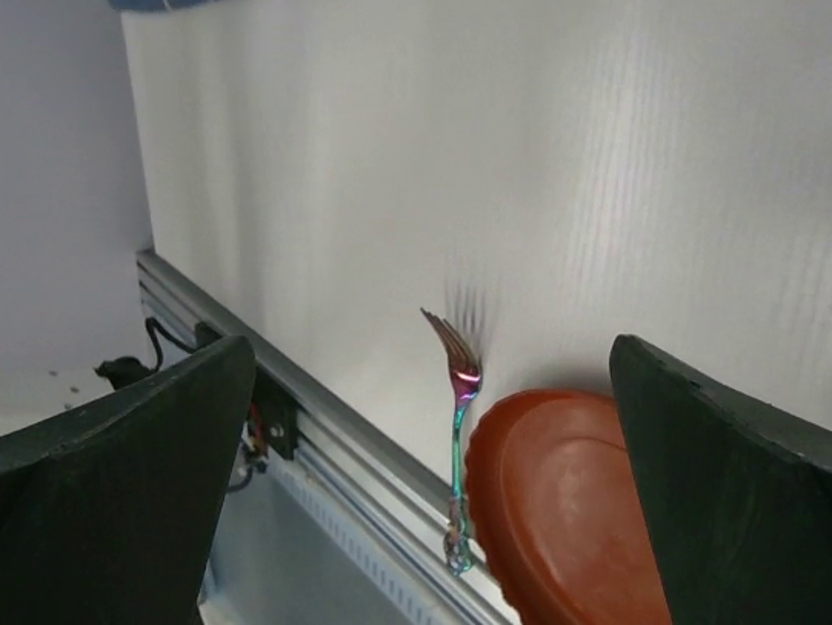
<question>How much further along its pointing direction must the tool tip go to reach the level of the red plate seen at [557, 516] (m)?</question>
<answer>Roughly 0.023 m.</answer>
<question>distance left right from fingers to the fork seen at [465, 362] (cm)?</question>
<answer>1.5 cm right, more or less.</answer>
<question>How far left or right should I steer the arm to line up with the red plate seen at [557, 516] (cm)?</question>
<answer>I'd say 6.4 cm right.</answer>
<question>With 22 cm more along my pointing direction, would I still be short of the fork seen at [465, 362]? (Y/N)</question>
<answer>N</answer>
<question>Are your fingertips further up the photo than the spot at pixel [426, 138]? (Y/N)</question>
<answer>N.</answer>
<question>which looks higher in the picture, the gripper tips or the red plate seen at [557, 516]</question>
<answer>In the picture, the gripper tips appear higher than the red plate seen at [557, 516].</answer>
